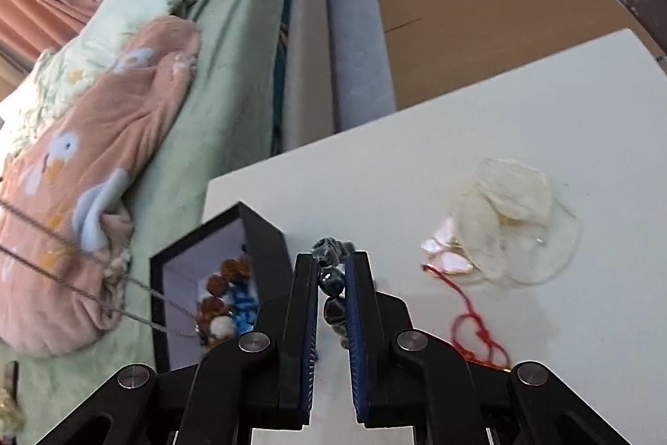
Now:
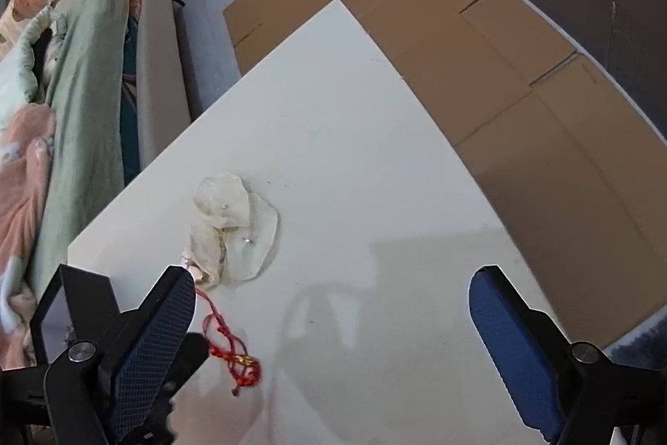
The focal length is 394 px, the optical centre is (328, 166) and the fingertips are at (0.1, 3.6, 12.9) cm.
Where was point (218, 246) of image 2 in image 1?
[497, 237]
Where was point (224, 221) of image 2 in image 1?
[517, 211]
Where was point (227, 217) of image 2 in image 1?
[521, 208]
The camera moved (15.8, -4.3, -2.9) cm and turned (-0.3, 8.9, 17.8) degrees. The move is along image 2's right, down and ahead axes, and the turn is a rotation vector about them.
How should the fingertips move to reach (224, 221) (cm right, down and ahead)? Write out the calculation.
Match in image 1: (517, 211)
Lens distortion: too large to triangulate
Estimated depth ≈ 26.5 cm
Right of the camera ≈ -7.2 cm
Down from the camera ≈ 3.9 cm
From the fingertips = (right, down, depth) - fingertips = (-7.2, 3.9, 26.5) - (0.1, 3.6, 12.9) = (-7.3, 0.3, 13.6) cm
Would closing now pinch that exact spot? no
